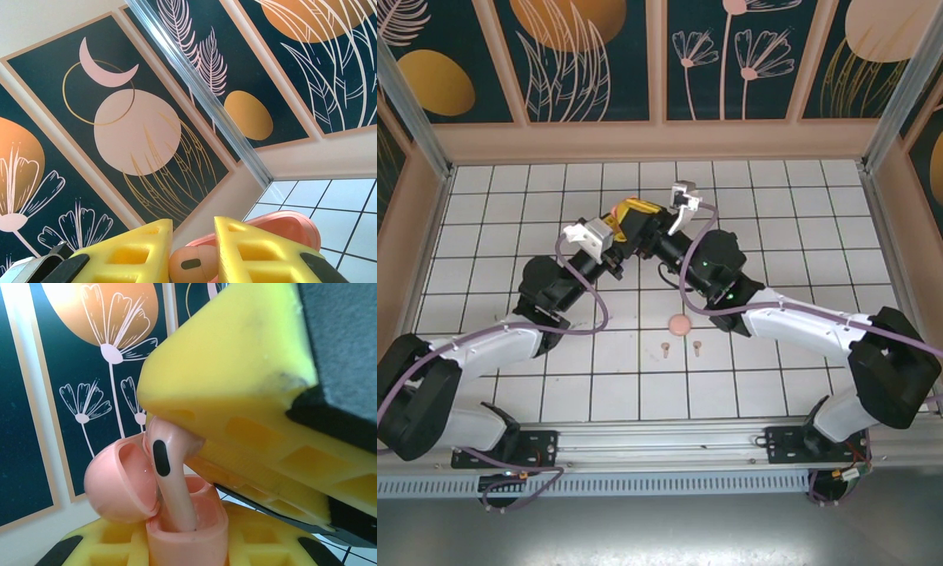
[INFO] Euclidean the coral-pink earbud near (x=172, y=477)–the coral-pink charging case near (x=189, y=533): 1.5 cm
[INFO] the surface at (x=76, y=488) to the surface at (x=255, y=515) straight line: 51.5 cm
[INFO] the coral-pink charging case near (x=189, y=533) distance from lens: 5.6 cm
